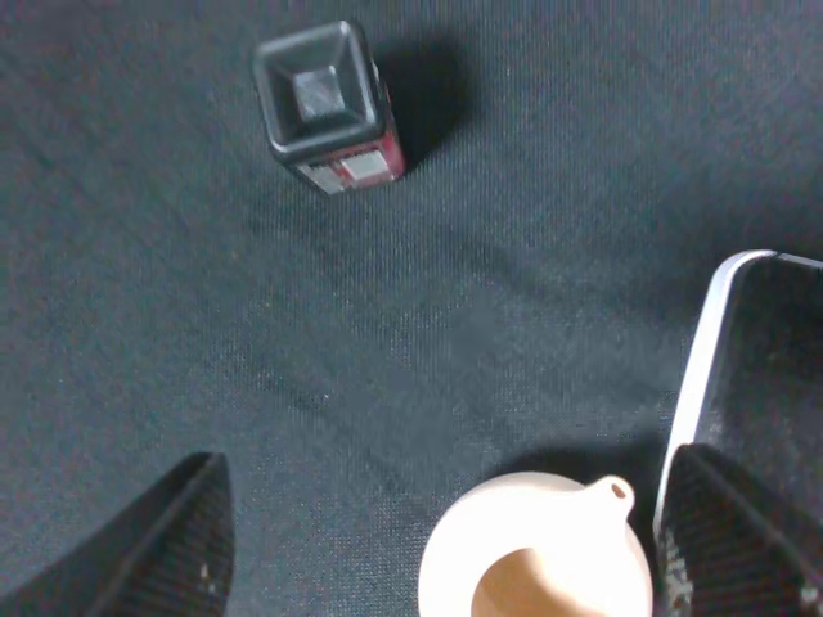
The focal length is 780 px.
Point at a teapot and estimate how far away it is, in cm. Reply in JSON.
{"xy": [542, 566], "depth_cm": 32.1}
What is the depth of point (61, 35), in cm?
35.5
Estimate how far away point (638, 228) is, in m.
0.331
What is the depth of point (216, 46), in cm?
35.0
